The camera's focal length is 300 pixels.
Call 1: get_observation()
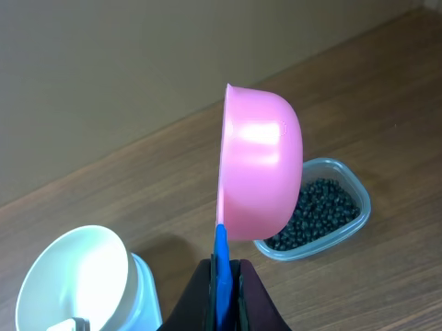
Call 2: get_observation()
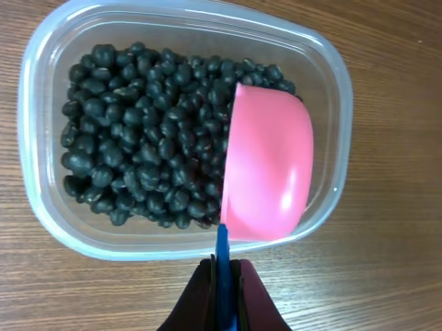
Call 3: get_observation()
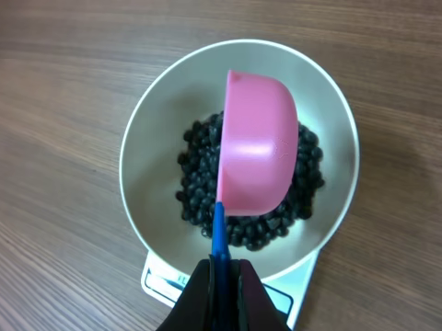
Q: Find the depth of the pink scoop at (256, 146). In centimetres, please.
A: 12.4
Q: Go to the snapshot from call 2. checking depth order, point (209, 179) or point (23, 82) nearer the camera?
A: point (23, 82)
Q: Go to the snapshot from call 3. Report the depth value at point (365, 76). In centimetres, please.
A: 27.4
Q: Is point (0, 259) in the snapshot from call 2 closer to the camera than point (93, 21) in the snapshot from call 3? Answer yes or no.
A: yes
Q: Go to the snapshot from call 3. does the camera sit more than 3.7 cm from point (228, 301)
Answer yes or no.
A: yes
